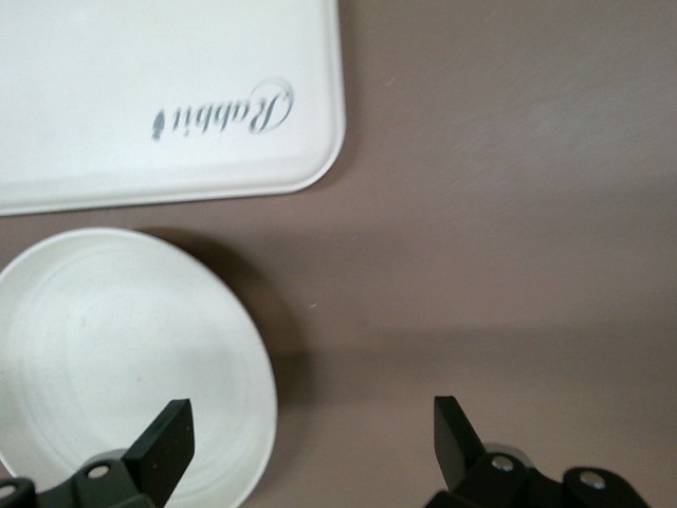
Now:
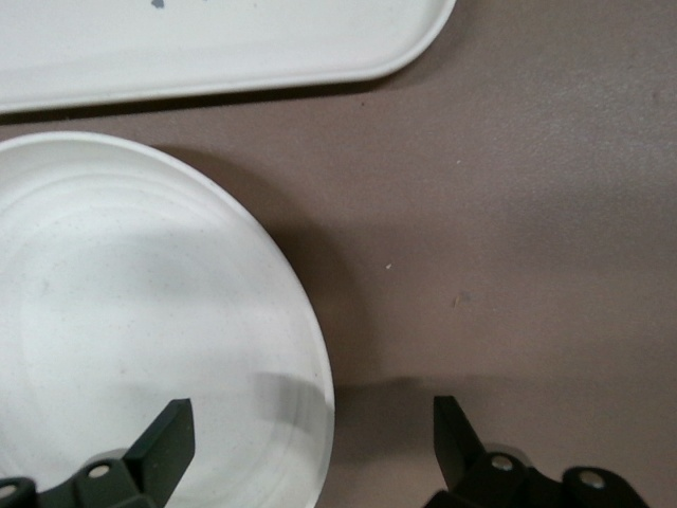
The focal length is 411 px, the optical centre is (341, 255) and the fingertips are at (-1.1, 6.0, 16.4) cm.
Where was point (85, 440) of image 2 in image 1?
[113, 428]
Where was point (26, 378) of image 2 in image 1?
[71, 386]
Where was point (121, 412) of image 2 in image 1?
[138, 407]
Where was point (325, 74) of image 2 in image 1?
[266, 186]
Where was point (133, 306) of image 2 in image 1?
[145, 334]
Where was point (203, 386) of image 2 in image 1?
[194, 388]
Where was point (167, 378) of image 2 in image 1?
[169, 383]
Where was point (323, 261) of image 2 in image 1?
[270, 303]
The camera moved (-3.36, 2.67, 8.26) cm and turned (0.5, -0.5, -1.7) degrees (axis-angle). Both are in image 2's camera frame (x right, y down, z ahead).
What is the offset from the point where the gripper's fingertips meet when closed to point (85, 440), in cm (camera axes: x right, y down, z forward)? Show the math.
Same point in image 1: (113, 428)
Lens distortion: small
Corrected for the turn = (113, 428) rotated by (-0.5, 0.5, 1.7) degrees = (112, 425)
Disparity in x = 112 − 85 = 27 px
Pixels from centre = 112 − 341 = -229 px
Depth = (focal length × move right − pixels from centre × move ahead) ÷ disparity = (411 × (-3.36) − (-229) × 8.26) ÷ 27 = (-1380.96 − (-1891.54)) ÷ 27 = 510.58 ÷ 27 = 18.9 cm
Right of the camera ≈ -11.9 cm
Down from the camera ≈ 8.6 cm
Offset = (right, down, depth) − fingertips = (-11.9, 8.6, 18.9) − (-1.1, 6.0, 16.4) = (-10.8, 2.6, 2.5) cm
If I closed now, would that point be between the fingertips? no
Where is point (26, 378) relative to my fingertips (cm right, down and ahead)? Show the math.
Same point in image 1: (71, 386)
Lens distortion: small
Corrected for the turn = (71, 386) rotated by (-0.5, 0.5, 1.7) degrees = (72, 381)
Disparity in x = 72 − 26 = 46 px
Pixels from centre = 72 − 341 = -269 px
Depth = (focal length × move right − pixels from centre × move ahead) ÷ disparity = (411 × (-3.36) − (-269) × 8.26) ÷ 46 = (-1380.96 − (-2221.94)) ÷ 46 = 840.98 ÷ 46 = 18.3 cm
Right of the camera ≈ -14.2 cm
Down from the camera ≈ 5.5 cm
Offset = (right, down, depth) − fingertips = (-14.2, 5.5, 18.3) − (-1.1, 6.0, 16.4) = (-13.1, -0.5, 1.9) cm
If I closed now, would that point be between the fingertips? no
